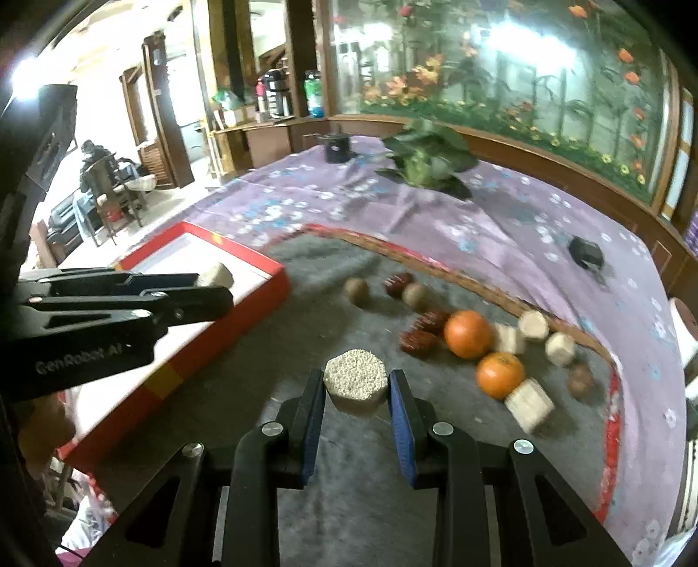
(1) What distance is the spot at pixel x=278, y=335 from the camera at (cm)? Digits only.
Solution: 20.8
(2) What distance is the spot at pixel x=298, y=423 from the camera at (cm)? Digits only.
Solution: 8.2
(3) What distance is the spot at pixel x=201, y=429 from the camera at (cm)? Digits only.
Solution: 15.4
